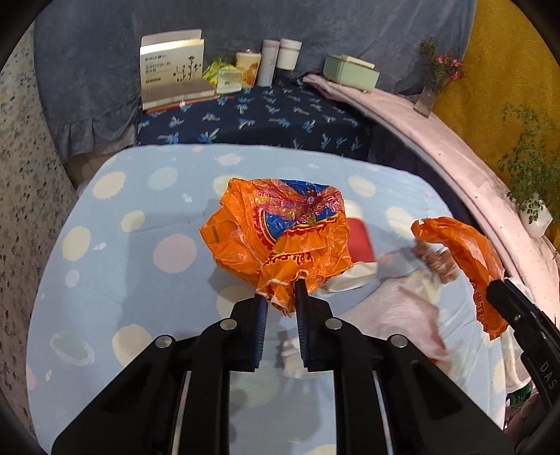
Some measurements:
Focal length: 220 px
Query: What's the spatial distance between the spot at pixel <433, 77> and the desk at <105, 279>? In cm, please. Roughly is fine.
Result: Around 130 cm
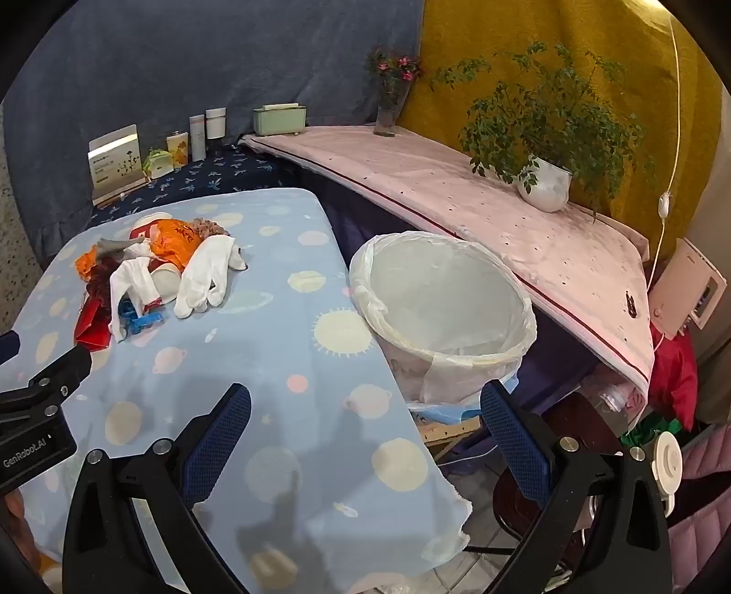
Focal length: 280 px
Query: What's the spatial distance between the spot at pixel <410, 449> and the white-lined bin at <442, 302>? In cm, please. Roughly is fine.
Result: Around 32 cm
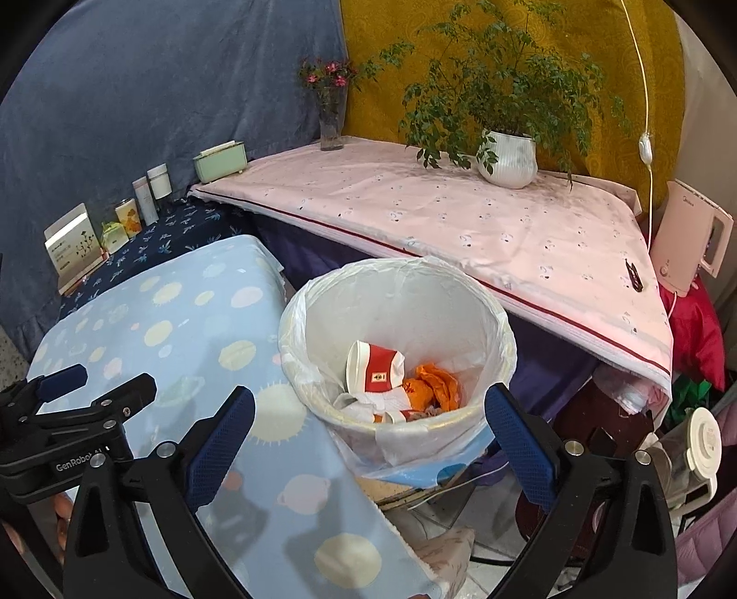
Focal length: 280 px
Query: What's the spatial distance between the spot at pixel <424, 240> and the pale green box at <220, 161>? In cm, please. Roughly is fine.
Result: Around 84 cm
